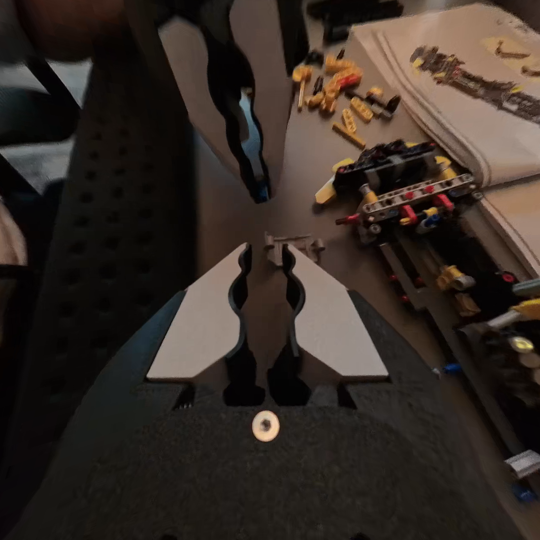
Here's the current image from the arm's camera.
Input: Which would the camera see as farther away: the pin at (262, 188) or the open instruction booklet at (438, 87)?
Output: The open instruction booklet.
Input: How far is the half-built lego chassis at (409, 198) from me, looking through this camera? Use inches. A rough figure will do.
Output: About 6 in.
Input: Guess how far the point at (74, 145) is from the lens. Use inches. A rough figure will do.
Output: About 7 in.
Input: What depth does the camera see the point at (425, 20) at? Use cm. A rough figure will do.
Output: About 29 cm.
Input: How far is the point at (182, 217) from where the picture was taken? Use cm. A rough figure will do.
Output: About 17 cm.
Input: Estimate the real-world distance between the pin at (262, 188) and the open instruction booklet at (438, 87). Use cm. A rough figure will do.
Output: About 24 cm.
